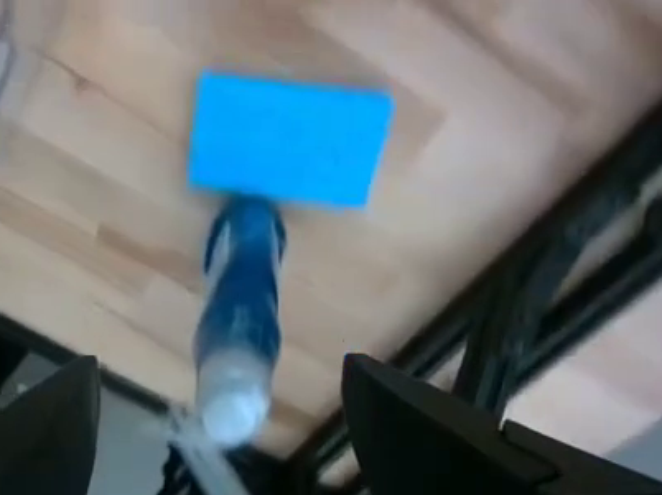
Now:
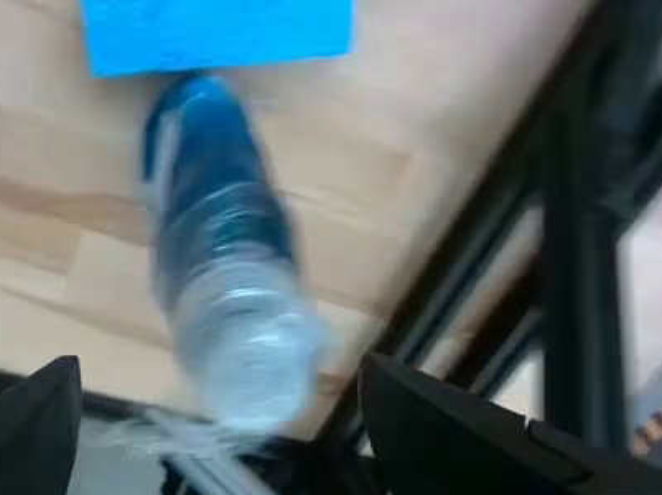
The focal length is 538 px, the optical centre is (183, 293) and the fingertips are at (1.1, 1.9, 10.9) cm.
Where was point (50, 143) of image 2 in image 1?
[148, 214]
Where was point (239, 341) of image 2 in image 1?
[228, 398]
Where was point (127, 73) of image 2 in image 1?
[212, 188]
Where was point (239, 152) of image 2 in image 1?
[262, 285]
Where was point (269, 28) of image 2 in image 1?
[312, 182]
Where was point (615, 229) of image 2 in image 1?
[507, 372]
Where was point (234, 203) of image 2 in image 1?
[247, 317]
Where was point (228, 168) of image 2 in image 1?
[251, 291]
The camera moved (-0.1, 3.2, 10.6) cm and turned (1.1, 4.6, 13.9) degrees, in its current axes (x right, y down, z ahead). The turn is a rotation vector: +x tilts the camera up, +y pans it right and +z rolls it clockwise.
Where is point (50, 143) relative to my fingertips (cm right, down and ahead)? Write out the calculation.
In image 1: (148, 214)
Lens distortion: small
Without the rotation = (148, 214) rotated by (-1.1, -4.6, -13.9) degrees = (88, 240)
Shift in y = 240 - 143 = 97 px
Pixels from centre = 240 - 293 = -53 px
Depth = (focal length * move down - pixels from centre * move ahead) / shift = (538 * 3.2 - (-53) * 10.6) / 97 = (1721.6 - (-561.8)) / 97 = 2283.4 / 97 = 23.5 cm
Right of the camera = (x - centre x) * depth / focal length = (50 - 183) * 23.5 / 538 = -5.8 cm
Down from the camera = (y - centre y) * depth / focal length = (143 - 293) * 23.5 / 538 = -6.6 cm
From the fingertips = (right, down, depth) - fingertips = (-5.8, -6.6, 23.5) - (1.1, 1.9, 10.9) = (-6.9, -8.5, 12.6) cm
If I closed now, would that point be between the fingertips? no
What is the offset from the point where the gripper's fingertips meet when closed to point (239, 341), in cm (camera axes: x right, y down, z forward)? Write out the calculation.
In image 1: (228, 398)
Lens distortion: small
Without the rotation = (228, 398) rotated by (-1.1, -4.6, -13.9) degrees = (210, 399)
Shift in y = 399 - 341 = 58 px
Pixels from centre = 399 - 293 = 106 px
Depth = (focal length * move down - pixels from centre * move ahead) / shift = (538 * 3.2 - 106 * 10.6) / 58 = (1721.6 - 1123.6) / 58 = 598 / 58 = 10.3 cm
Right of the camera = (x - centre x) * depth / focal length = (239 - 183) * 10.3 / 538 = 1.1 cm
Down from the camera = (y - centre y) * depth / focal length = (341 - 293) * 10.3 / 538 = 0.9 cm
From the fingertips = (right, down, depth) - fingertips = (1.1, 0.9, 10.3) - (1.1, 1.9, 10.9) = (0.0, -1.0, -0.6) cm
If I closed now, would that point be between the fingertips? maybe
